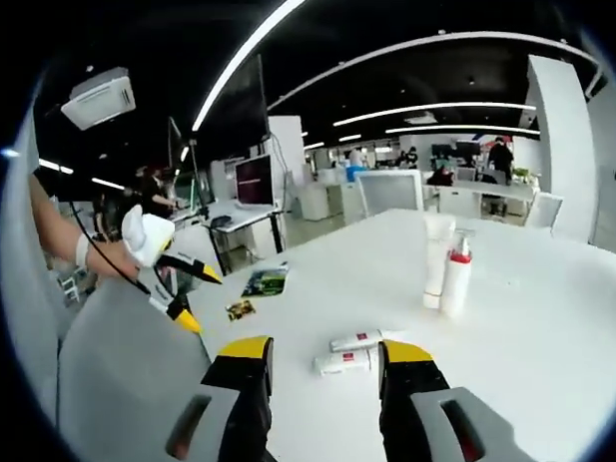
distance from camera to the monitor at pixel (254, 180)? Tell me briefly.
Looks like 945 mm.
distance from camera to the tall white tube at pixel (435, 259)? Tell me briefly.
Looks like 314 mm.
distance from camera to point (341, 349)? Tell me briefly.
Looks like 273 mm.
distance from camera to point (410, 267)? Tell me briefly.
Looks like 510 mm.
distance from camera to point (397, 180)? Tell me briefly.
Looks like 1177 mm.
